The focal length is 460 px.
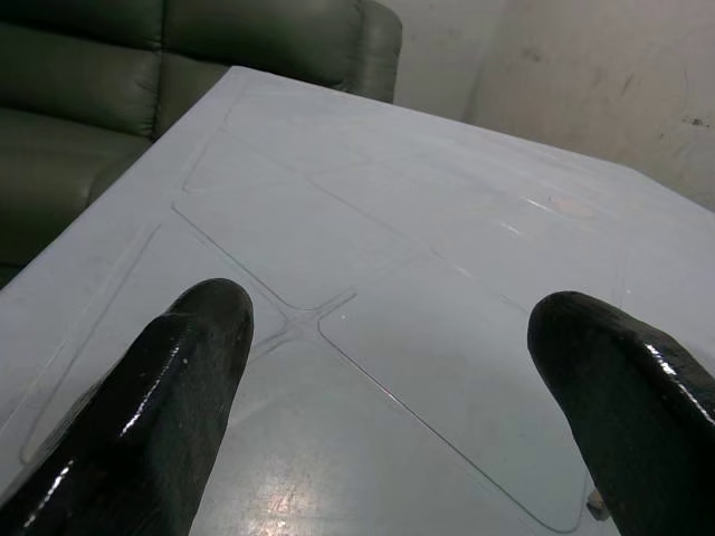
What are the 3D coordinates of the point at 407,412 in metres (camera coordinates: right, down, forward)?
(0.015, 0.049, 0.152)

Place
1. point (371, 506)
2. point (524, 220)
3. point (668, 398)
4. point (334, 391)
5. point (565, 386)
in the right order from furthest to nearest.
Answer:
point (524, 220), point (334, 391), point (371, 506), point (565, 386), point (668, 398)

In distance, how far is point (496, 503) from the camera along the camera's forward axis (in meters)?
0.13

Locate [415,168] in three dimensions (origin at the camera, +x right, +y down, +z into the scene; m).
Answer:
(0.051, -0.098, 0.452)

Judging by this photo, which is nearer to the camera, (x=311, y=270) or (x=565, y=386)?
(x=565, y=386)

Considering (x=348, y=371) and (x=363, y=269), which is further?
(x=363, y=269)

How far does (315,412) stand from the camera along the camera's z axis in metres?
0.14

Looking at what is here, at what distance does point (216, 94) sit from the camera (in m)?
0.51

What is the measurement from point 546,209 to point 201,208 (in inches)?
13.28

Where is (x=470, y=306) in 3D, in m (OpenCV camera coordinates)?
(0.054, 0.020, 0.228)

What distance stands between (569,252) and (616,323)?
0.29 meters

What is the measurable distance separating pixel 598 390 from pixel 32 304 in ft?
0.54

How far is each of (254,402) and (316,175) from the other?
237 mm

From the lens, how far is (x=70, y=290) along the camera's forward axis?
0.16 metres

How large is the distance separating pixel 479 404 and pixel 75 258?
163mm

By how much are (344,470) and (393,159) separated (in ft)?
1.24

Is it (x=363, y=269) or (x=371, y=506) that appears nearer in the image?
(x=371, y=506)

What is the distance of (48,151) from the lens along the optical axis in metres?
0.96

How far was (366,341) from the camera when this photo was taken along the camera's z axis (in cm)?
18.0

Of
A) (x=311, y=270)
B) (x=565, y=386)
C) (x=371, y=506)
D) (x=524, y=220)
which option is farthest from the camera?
(x=524, y=220)

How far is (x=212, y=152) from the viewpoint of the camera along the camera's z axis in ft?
1.08

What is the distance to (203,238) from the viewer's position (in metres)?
0.22

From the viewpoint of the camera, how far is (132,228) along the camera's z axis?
0.679ft
